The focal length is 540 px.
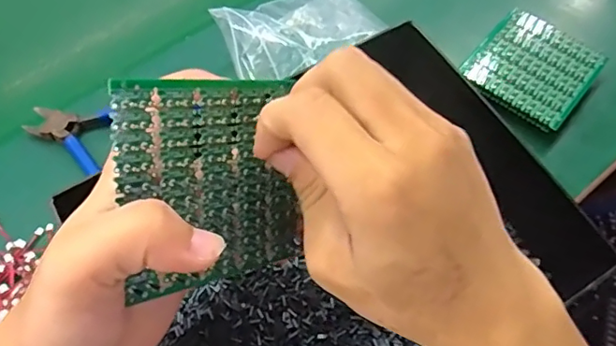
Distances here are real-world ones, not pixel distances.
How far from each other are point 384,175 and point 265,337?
155 mm

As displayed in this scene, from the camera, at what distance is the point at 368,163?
176 millimetres

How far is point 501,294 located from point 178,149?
5.12 inches

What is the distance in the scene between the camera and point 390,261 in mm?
181

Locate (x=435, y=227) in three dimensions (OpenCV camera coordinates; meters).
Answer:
(0.043, 0.018, 0.180)

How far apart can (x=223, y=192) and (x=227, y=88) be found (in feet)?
0.140

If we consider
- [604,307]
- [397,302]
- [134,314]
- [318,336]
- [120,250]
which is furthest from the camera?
[604,307]

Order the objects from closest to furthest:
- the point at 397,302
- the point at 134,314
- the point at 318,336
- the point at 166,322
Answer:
1. the point at 397,302
2. the point at 134,314
3. the point at 166,322
4. the point at 318,336

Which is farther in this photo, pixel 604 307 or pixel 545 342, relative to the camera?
pixel 604 307

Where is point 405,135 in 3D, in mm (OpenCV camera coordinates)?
(33, -13, 183)

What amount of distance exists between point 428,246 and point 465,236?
1.7 centimetres

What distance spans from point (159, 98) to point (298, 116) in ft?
0.171

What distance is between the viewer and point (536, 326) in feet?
0.655

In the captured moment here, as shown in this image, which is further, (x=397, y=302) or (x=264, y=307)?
(x=264, y=307)

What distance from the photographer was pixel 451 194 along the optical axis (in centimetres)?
18.5

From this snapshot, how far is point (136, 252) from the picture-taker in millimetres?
172

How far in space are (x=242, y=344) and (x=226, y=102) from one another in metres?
0.144

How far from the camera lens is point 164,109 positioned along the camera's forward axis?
0.645 feet

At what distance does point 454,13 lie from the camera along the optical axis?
1.747ft

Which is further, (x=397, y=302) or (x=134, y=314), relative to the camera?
(x=134, y=314)

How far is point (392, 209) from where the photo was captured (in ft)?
0.567

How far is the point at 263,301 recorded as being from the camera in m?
0.300

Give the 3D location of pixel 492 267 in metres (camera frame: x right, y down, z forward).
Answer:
(0.066, 0.034, 0.194)
